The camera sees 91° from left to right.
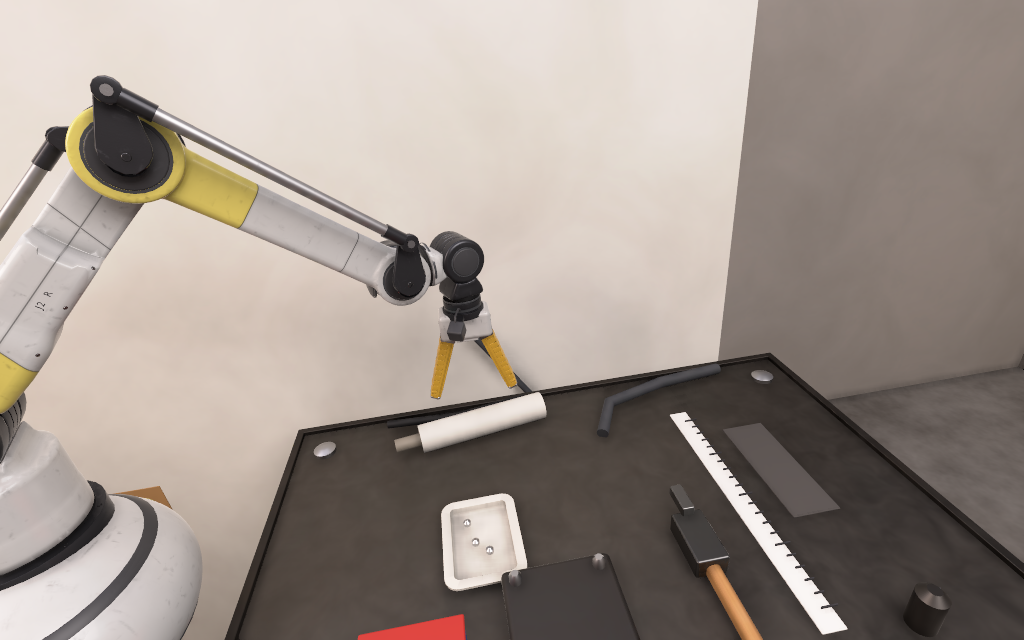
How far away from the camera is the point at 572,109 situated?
995mm

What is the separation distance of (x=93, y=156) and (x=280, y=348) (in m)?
0.657

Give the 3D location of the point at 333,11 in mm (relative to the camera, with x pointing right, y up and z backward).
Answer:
(-305, 527, -867)

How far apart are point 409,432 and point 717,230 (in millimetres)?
822

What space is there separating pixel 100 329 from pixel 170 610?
2.202ft

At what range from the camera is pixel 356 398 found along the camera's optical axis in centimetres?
121.2

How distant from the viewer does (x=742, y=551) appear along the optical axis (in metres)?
0.760

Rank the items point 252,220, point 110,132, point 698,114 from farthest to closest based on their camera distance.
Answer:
point 698,114
point 252,220
point 110,132

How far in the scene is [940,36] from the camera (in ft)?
5.365

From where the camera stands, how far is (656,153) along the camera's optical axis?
3.472 feet

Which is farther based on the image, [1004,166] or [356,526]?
[1004,166]

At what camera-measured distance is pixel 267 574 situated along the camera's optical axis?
80.0 cm

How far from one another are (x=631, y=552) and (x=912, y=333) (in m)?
2.100

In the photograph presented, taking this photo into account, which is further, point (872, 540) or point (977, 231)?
point (977, 231)

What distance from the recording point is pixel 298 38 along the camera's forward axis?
0.877 metres

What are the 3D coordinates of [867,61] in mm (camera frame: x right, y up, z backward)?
(1147, 834, -1636)

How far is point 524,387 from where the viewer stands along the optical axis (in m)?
1.246

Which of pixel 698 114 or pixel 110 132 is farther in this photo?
pixel 698 114

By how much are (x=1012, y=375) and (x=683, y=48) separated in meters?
2.489

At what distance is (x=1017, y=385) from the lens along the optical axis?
224.8 centimetres

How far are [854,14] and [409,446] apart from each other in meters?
1.825

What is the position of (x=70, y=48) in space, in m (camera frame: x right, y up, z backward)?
(-0.728, 0.447, -0.836)

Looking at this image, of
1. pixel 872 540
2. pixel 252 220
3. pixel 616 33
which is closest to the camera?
pixel 252 220
